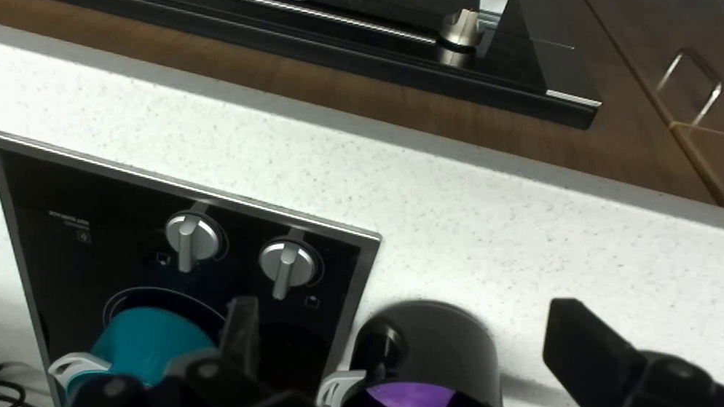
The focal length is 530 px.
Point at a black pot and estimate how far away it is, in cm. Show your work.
Position in the image: (431, 368)
Opposite edges: (361, 371), (497, 364)
Apparent size = √((497 − 361)² + (371 − 364)²) = 136 px
True size ≈ 9.7 cm
Depth = focal length × true size / apparent size = 530 × 9.7 / 136 = 37.8 cm
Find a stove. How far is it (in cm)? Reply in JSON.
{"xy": [464, 41], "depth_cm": 46.5}
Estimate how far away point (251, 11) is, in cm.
48.8
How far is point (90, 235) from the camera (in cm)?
44.1
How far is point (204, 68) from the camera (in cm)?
41.7
